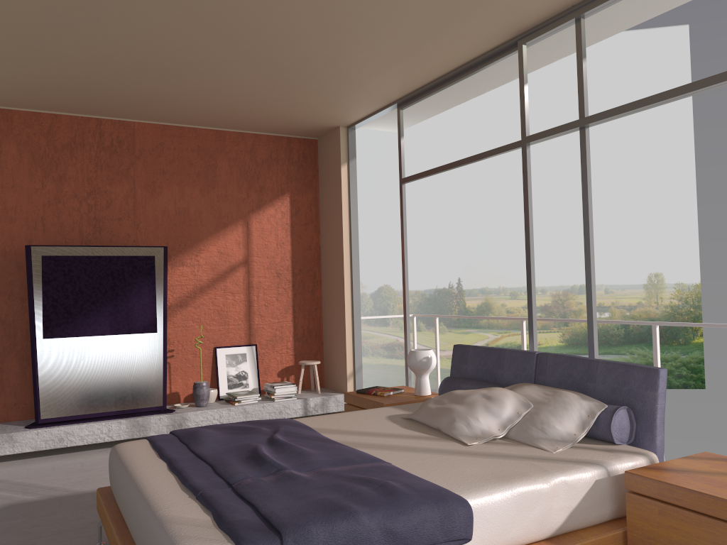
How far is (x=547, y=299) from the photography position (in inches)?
893

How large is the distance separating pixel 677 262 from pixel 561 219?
13.7ft

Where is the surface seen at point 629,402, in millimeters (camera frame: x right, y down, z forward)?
(1352, 662, 3201)

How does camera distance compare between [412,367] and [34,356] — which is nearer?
[412,367]

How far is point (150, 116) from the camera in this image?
245 inches

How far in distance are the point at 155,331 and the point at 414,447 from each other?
3568 mm

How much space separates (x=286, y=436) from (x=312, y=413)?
3242mm

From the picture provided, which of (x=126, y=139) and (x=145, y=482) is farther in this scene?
(x=126, y=139)

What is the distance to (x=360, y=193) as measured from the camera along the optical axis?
24076 mm

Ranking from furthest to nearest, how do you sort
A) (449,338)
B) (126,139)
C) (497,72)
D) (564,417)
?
1. (449,338)
2. (126,139)
3. (497,72)
4. (564,417)

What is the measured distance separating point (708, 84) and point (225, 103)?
410cm

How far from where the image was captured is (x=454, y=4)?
3.99 metres

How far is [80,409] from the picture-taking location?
557 centimetres

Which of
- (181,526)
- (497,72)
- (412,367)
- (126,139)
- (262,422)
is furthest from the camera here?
(126,139)

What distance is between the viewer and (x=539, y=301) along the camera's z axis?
2273 centimetres

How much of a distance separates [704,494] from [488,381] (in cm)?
185

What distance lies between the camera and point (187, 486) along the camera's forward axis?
2569 millimetres

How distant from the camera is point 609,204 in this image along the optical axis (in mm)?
22356

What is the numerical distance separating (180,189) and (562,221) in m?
18.5

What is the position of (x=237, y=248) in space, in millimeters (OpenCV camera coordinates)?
(-1363, -265, 6809)

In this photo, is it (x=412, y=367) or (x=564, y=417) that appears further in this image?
(x=412, y=367)

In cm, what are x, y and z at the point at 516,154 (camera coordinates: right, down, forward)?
(559, -432, 2300)

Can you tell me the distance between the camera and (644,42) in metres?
22.3
